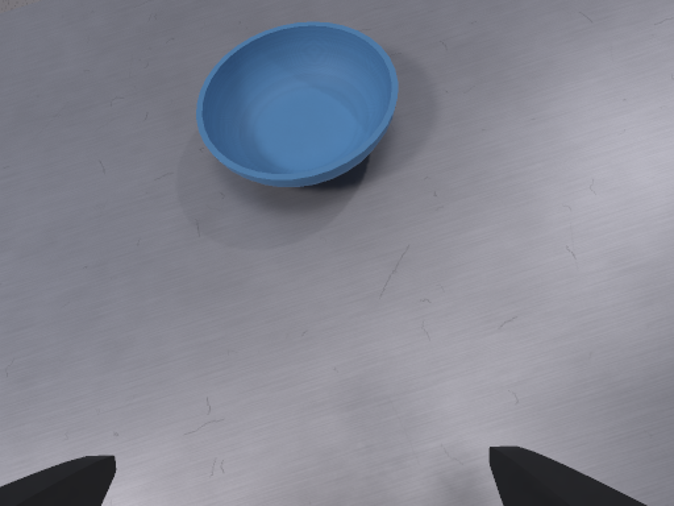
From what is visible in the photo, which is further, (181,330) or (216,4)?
(216,4)

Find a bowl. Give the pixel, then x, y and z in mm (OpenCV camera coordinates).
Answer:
(298, 103), at (-21, -80, 252)

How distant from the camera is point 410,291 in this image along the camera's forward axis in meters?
0.20

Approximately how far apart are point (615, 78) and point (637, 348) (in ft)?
0.45

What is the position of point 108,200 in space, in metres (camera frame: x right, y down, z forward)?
(-0.119, -0.027, 0.246)

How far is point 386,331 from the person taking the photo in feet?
0.65

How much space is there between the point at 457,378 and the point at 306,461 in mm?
67

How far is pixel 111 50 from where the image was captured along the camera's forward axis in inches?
11.69

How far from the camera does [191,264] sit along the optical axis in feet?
0.73

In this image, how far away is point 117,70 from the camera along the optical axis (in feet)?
0.94

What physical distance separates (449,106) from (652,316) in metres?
0.13

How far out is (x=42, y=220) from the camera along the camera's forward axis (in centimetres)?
24.6

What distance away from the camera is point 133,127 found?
0.27 meters

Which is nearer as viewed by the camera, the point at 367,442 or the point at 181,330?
the point at 367,442

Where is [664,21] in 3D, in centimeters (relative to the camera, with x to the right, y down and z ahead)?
(17.3, -12.2, 24.8)

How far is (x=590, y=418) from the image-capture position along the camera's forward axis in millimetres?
173

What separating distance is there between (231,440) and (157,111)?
0.19m

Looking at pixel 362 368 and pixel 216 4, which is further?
pixel 216 4
